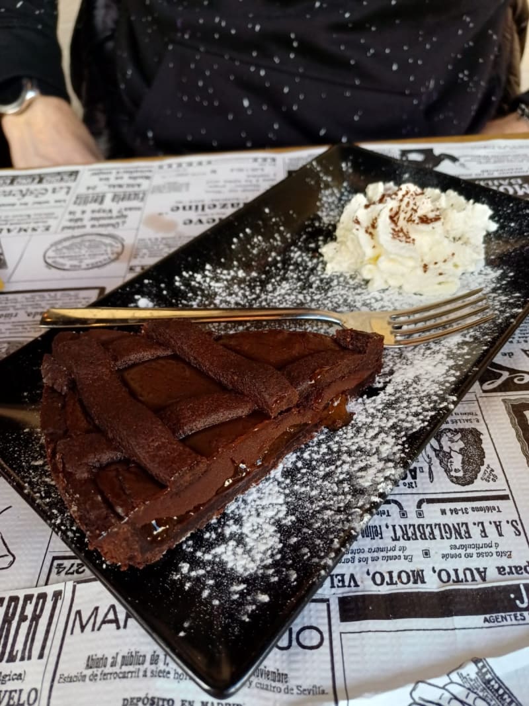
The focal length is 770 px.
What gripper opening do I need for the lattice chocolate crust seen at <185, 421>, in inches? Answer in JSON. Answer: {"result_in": 2.6}
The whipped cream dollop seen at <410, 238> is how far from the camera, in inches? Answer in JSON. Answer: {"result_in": 13.0}
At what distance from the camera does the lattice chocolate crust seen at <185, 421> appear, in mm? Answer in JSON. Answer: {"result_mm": 245}
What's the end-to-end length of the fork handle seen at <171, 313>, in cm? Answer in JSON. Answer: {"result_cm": 11.8}
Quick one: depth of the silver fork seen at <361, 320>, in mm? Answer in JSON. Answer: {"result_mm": 312}
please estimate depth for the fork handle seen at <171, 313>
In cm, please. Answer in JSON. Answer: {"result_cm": 30.6}
